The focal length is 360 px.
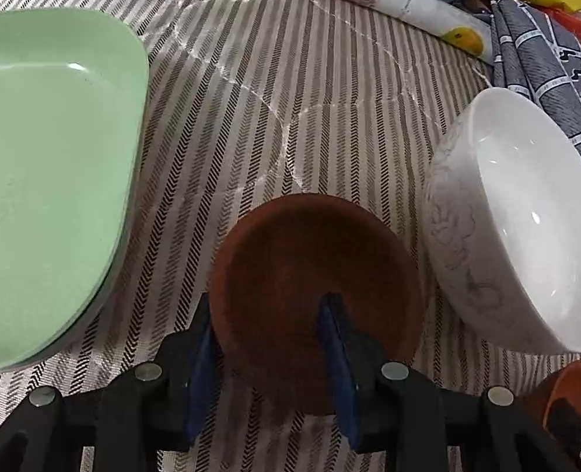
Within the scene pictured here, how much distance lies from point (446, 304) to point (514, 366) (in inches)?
2.42

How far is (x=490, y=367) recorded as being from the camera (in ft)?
0.500

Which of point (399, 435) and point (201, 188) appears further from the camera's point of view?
point (201, 188)

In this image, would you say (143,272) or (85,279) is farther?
(143,272)

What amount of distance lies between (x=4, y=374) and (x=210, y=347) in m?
0.083

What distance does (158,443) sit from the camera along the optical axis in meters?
0.062

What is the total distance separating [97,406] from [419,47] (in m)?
0.283

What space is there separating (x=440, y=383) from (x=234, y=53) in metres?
0.194

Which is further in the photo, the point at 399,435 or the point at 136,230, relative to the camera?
the point at 136,230

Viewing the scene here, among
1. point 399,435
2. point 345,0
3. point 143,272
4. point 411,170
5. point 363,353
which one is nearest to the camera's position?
point 399,435

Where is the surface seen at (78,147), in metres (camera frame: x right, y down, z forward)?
(-0.079, -0.032, 0.114)

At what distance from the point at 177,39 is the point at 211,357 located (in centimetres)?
16.4

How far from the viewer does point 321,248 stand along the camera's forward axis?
0.124 meters

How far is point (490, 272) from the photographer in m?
0.101

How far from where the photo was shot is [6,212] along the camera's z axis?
100 millimetres

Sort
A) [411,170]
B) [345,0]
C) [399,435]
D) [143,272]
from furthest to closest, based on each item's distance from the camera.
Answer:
[345,0], [411,170], [143,272], [399,435]

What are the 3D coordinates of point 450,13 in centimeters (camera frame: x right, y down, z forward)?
(13.0, -17.2, 22.2)

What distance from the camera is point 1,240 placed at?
0.317ft

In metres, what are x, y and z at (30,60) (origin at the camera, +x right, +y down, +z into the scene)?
(-0.115, -0.076, 0.113)

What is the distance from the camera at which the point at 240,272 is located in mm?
109

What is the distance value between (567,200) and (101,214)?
22.1 cm

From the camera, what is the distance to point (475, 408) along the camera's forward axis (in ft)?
0.223

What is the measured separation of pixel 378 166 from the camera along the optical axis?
173 mm
